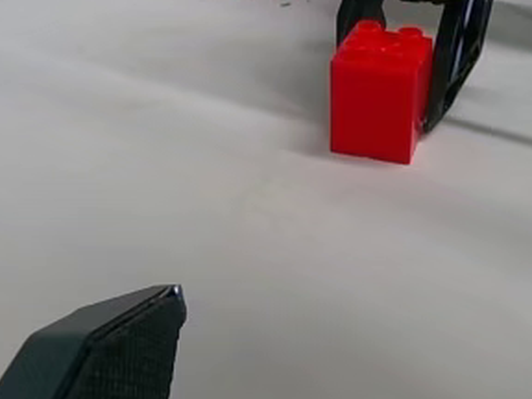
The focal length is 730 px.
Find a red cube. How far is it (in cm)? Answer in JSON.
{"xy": [381, 95], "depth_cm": 25.8}
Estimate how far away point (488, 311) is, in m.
0.21
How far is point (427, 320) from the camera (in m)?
0.21
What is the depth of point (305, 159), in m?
0.28
